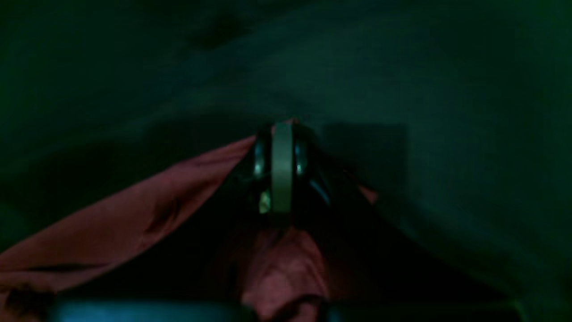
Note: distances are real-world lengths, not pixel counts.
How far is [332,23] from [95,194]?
0.532 ft

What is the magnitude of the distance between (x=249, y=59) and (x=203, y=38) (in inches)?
1.02

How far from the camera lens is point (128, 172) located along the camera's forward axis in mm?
140

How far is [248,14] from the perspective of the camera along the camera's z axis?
0.396ft

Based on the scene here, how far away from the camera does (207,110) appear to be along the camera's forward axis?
13.1 centimetres

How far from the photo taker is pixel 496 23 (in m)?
0.114

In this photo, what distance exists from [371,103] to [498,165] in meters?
0.073

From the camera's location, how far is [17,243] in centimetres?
14.9

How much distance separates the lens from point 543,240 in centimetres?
13.0

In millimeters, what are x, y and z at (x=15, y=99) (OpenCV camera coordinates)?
(-155, -36, 137)

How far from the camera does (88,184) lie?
14.3cm

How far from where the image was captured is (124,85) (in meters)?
0.132

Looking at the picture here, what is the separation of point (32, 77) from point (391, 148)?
200 mm

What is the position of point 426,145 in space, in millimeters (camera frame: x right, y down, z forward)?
(72, -8, 125)

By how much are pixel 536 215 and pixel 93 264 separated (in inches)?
9.61

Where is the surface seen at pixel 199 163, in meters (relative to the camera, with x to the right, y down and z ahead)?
(-0.046, 0.001, 0.130)

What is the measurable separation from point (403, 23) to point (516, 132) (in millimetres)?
79

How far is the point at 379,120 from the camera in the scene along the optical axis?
125 millimetres
